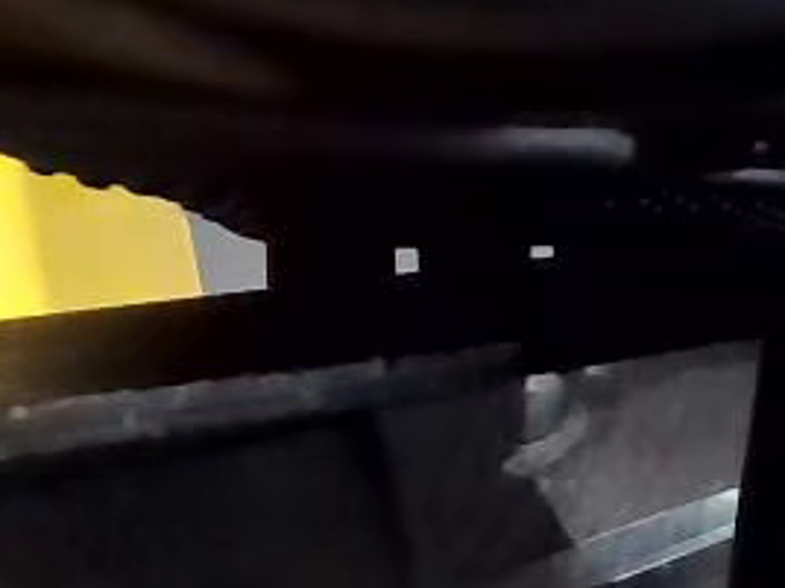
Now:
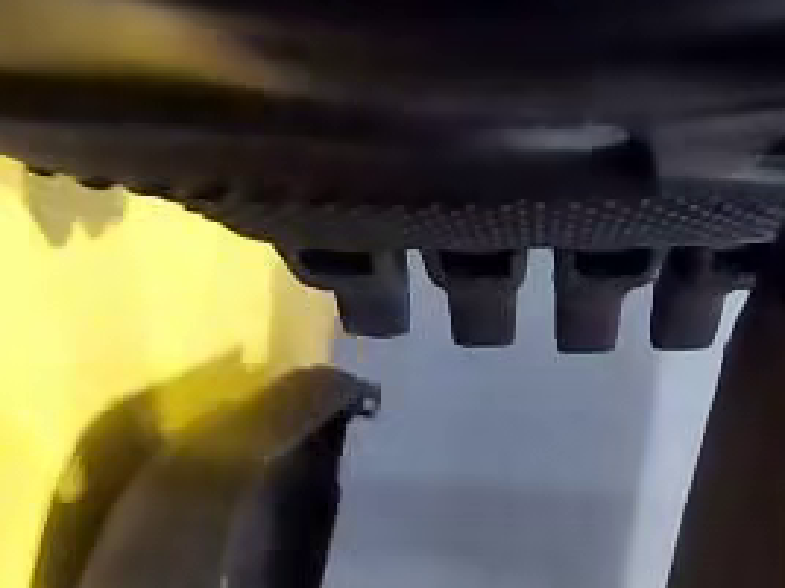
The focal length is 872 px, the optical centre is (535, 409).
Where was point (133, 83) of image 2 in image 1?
on the gripper
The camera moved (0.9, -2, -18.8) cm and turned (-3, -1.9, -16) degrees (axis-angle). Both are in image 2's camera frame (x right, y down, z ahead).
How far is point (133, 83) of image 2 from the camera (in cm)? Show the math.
In image 1: it moves with the camera, so can't triangulate
Estimated depth: about 5.3 cm
